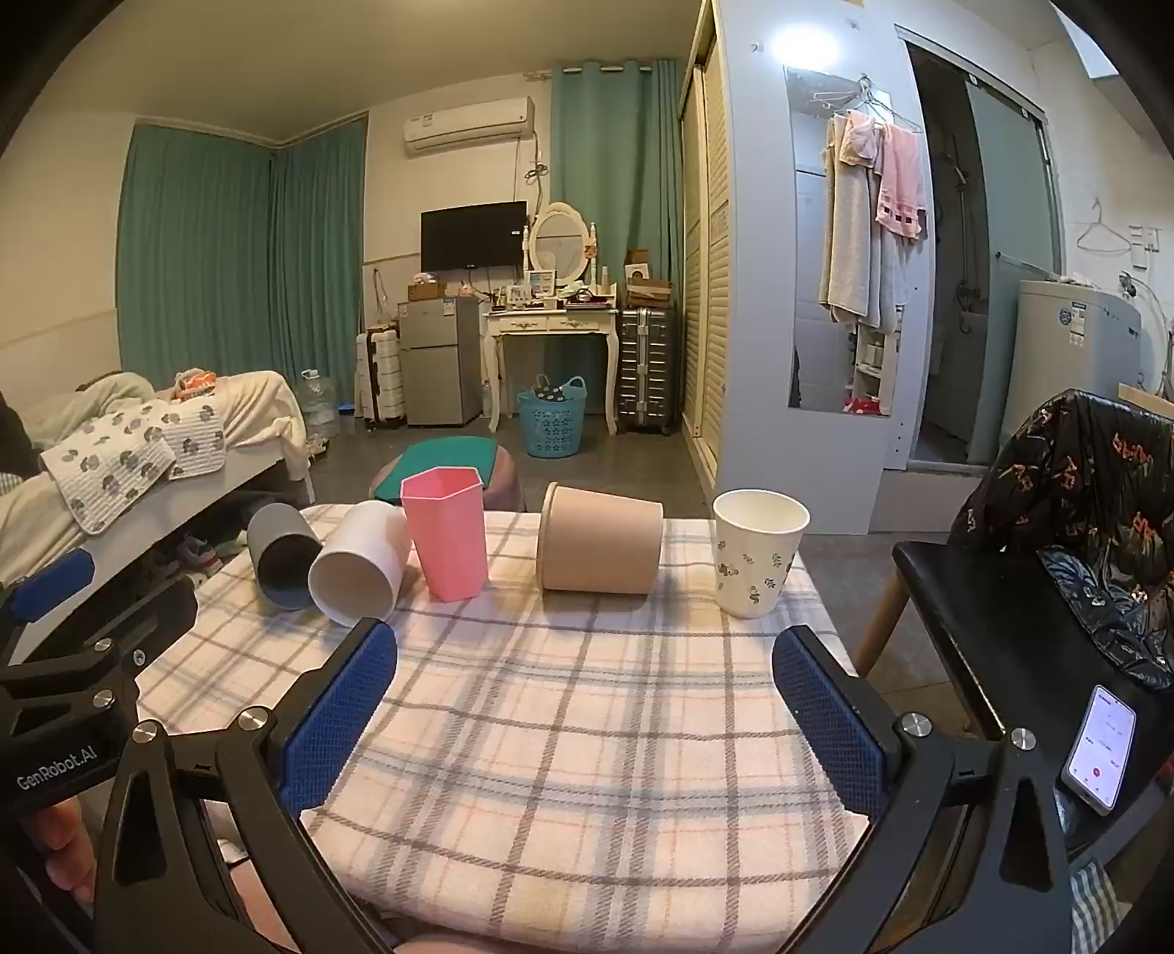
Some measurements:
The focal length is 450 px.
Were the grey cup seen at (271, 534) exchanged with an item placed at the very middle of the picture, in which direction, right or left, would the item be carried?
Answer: left
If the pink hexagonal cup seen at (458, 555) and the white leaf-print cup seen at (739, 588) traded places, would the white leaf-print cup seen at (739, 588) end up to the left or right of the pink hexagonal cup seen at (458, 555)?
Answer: left
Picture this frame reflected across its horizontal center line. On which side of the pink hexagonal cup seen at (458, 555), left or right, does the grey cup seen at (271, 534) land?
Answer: left
